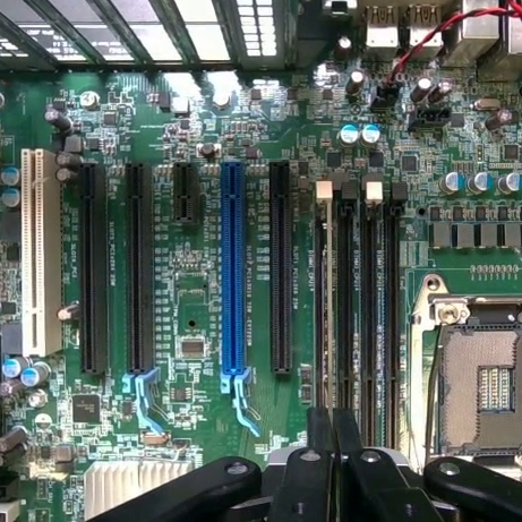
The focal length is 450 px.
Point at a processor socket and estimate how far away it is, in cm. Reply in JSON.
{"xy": [497, 375], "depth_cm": 19.8}
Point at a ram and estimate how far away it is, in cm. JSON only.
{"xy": [327, 297], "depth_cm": 19.0}
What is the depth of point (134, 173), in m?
0.190
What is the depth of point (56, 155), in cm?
18.8
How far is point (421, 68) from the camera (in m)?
0.198
